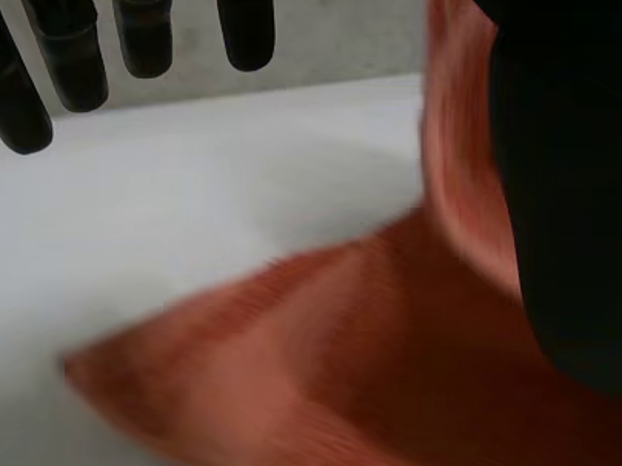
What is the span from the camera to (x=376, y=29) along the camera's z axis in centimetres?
89.4

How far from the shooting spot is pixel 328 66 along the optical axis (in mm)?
863

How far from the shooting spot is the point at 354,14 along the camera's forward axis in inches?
34.01

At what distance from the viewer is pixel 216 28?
745mm

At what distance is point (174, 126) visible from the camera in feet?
1.96

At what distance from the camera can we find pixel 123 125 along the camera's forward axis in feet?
2.02

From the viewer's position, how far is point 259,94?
0.79m

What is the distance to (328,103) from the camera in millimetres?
710
